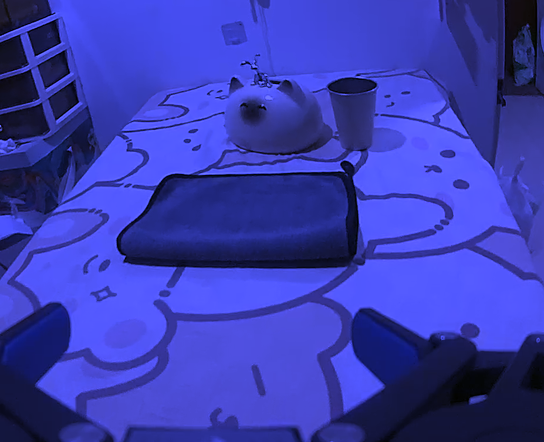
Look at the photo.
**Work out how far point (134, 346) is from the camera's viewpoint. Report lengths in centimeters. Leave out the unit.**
43.1

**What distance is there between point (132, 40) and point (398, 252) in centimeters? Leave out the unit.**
91.3

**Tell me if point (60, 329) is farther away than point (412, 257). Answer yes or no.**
No.

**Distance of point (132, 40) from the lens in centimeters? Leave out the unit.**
104.9

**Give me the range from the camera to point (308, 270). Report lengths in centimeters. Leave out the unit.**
49.5

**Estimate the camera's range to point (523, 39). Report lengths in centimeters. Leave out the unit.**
257.5

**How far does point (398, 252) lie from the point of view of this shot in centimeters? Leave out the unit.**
49.8

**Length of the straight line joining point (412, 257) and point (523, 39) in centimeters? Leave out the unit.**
299.2

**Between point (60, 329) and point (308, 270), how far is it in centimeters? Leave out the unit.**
39.4

